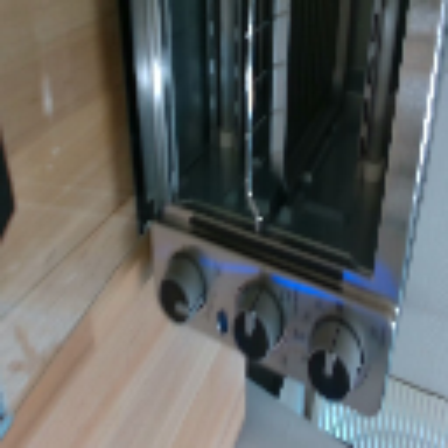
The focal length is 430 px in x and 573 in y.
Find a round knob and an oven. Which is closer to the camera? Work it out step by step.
Round knob: pixel (337, 358), depth ≈ 28.8 cm
Oven: pixel (281, 148), depth ≈ 34.5 cm
Comparison: 28.8 < 34.5
Answer: round knob
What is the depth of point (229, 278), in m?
0.334
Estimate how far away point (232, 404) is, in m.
0.662
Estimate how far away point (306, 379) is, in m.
0.328
